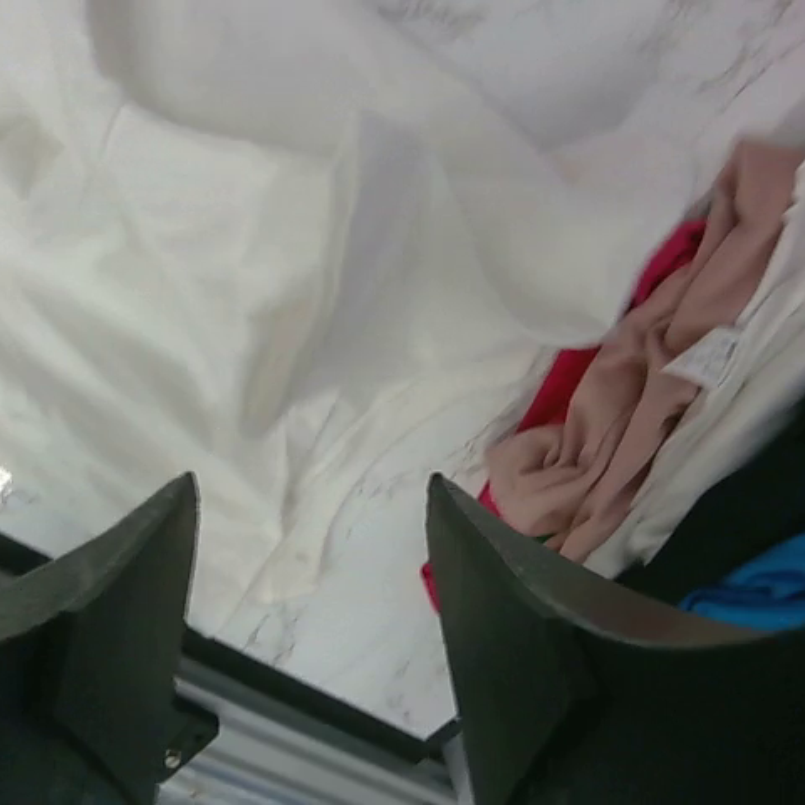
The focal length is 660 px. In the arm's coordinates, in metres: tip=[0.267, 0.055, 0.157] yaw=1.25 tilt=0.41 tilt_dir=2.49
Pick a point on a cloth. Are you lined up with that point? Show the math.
Cloth: at (804, 579)
Going straight down, the gripper lands at: (264, 303)
Error right in the image ~ 0.181 m
Error up in the image ~ -0.075 m
Image right, in the arm's axes = (cos(yaw), sin(yaw)) = (cos(1.25), sin(1.25)) = (0.315, 0.949)
Image up, in the arm's axes = (-sin(yaw), cos(yaw)) = (-0.949, 0.315)
Move = error right * image right + error up * image up = 0.181 * (0.315, 0.949) + (-0.075) * (-0.949, 0.315) = (0.128, 0.148) m
Target = tip + move = (0.267, 0.055) + (0.128, 0.148) = (0.395, 0.203) m
Length of the move = sqrt(0.128**2 + 0.148**2) = 0.196 m
Lined up (within 0.02 m)? 0.196 >= 0.02, so no
